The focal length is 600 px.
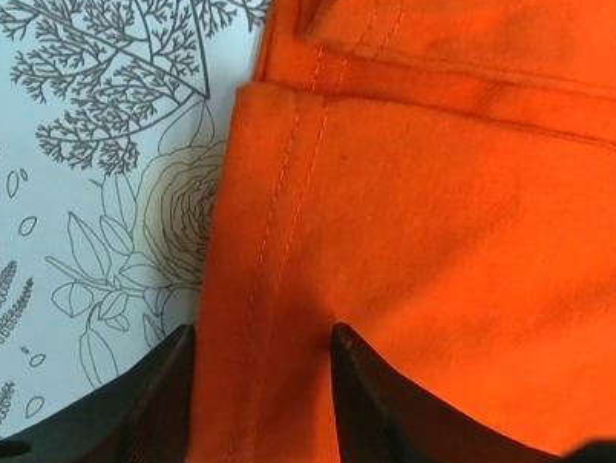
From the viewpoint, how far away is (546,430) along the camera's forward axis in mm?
167

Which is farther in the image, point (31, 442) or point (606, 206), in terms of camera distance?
point (606, 206)

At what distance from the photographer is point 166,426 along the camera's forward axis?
100 mm

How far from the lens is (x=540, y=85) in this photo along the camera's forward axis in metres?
0.14

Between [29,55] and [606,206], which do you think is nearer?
[29,55]

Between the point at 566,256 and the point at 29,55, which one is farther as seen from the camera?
the point at 566,256

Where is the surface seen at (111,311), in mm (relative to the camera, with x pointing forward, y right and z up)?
(146, -49, -20)

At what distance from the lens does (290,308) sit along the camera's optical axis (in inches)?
5.74

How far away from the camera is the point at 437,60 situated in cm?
13.6

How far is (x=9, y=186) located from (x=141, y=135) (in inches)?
1.29

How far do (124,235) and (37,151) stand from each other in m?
0.03

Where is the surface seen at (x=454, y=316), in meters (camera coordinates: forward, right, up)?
(0.153, 0.036, -0.021)

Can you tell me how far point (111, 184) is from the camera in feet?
0.46

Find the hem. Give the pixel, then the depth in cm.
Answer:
(275,393), 15.0 cm

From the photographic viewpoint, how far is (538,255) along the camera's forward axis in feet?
0.50

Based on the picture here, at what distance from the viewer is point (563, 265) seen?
155 millimetres

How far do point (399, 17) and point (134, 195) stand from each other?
0.233ft

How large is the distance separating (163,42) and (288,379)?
0.09 m
